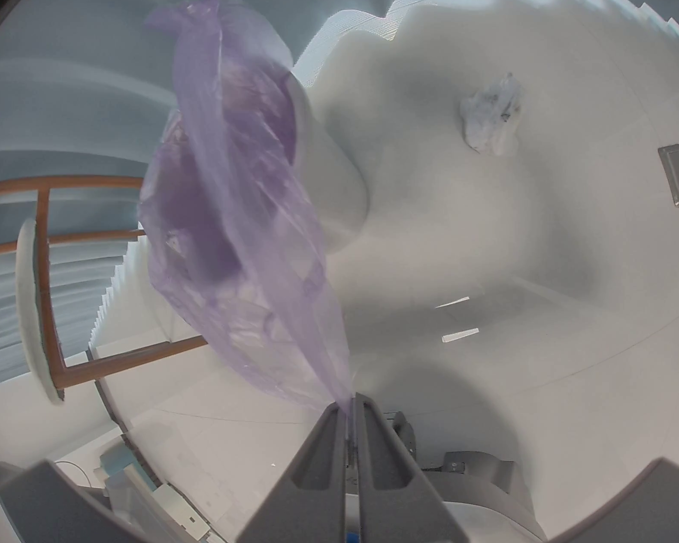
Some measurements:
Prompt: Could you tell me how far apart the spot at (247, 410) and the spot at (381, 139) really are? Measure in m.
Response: ~0.688m

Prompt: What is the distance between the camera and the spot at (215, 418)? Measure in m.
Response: ~0.571m

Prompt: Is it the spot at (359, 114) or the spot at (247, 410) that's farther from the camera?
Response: the spot at (247, 410)

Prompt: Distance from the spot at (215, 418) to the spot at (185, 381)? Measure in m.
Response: ~0.163m

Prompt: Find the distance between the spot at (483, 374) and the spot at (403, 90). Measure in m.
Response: ~0.505m

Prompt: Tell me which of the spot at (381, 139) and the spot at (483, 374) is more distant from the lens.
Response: the spot at (381, 139)

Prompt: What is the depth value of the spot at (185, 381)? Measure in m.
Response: ~0.614m

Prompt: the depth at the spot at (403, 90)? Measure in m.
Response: ~0.321m

